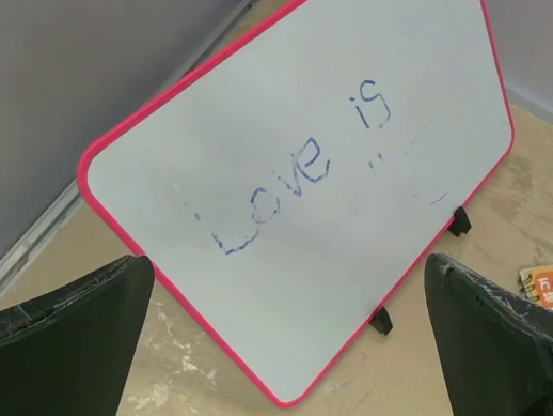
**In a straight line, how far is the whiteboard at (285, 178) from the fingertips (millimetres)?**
Distance is 222mm.

